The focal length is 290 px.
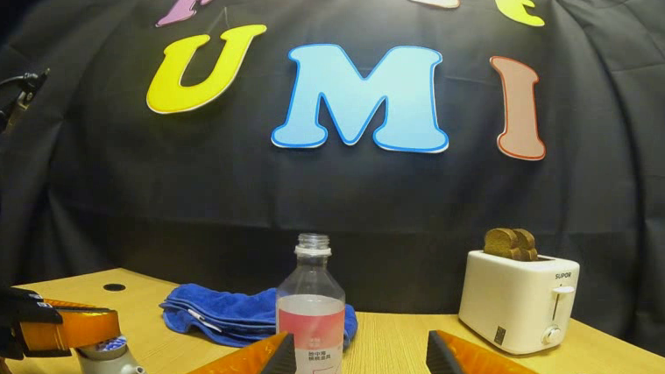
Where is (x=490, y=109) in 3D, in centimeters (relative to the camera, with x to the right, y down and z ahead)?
(34.7, -21.2, 54.6)

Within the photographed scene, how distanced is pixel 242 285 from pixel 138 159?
1.423ft

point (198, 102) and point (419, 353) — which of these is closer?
point (419, 353)

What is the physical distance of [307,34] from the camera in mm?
619

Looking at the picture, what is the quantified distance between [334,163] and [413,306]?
0.37m

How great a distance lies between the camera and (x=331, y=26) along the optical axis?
0.62 m

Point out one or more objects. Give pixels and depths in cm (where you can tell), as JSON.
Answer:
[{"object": "white teapot", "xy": [106, 370]}, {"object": "white toaster", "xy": [519, 300], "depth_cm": 29.7}, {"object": "water bottle", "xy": [312, 324]}]

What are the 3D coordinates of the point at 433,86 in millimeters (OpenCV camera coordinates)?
(214, -259, 560)

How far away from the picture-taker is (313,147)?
559 millimetres

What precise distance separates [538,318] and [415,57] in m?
0.64

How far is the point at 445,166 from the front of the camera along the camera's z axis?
53.3 centimetres

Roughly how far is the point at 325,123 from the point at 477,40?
0.49 meters

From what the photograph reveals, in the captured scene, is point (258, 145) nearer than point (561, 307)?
No

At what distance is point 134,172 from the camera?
574mm

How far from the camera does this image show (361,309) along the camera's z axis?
52.6 cm

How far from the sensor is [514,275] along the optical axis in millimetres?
318

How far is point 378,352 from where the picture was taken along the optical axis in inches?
13.72

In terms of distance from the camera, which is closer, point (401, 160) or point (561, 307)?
point (561, 307)
